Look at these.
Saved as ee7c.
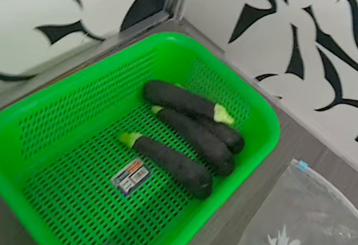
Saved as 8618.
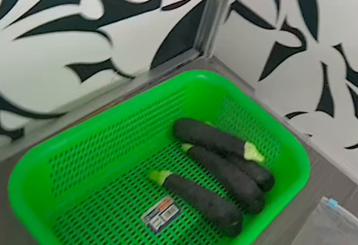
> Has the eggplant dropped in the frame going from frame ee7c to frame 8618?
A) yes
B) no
A) yes
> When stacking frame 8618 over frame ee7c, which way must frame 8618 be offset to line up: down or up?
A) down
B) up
B) up
